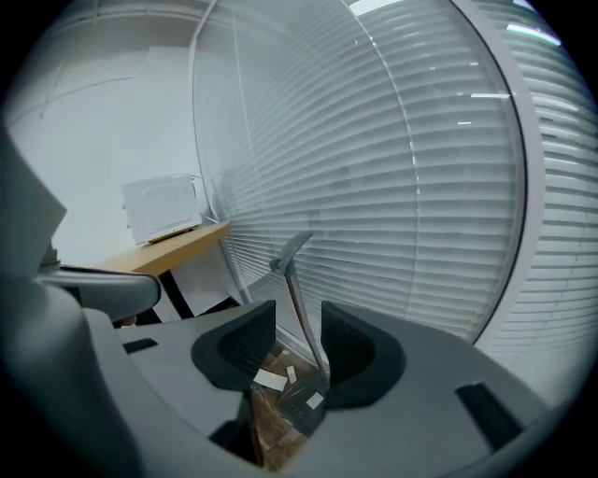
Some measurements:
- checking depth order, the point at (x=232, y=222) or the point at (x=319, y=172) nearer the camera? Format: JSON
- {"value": "point at (x=319, y=172)"}
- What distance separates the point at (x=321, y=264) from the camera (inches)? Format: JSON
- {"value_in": 12}
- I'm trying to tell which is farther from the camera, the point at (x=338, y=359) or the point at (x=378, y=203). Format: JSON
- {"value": "point at (x=378, y=203)"}
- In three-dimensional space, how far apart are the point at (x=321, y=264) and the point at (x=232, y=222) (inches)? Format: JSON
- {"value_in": 17}
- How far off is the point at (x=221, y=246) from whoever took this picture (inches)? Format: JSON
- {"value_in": 29}
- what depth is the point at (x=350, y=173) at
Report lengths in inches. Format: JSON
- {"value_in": 8}
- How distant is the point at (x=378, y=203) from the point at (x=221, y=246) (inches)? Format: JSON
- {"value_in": 32}
